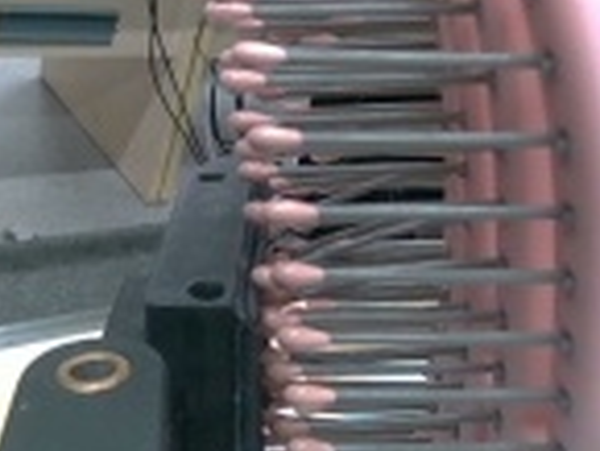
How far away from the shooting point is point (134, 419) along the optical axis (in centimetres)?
7.0

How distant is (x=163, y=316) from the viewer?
0.269 feet

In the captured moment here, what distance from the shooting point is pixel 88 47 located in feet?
5.02

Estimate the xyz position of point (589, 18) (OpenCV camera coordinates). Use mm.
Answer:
(23, -16, 70)

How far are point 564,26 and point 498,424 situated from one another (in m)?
0.04

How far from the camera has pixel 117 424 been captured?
69mm

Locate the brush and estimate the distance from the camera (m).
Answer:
(535, 196), 0.077 m

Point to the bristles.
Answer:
[370,221]

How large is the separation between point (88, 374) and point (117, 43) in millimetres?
1547

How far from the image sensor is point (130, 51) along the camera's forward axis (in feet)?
5.18

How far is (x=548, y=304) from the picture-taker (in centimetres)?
7.8

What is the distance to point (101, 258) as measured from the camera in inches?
63.96

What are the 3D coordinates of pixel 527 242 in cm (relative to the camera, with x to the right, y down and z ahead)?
(2.0, 0.1, 7.8)

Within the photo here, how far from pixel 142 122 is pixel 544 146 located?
5.754 feet

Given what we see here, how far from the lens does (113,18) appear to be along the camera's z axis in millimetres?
1523
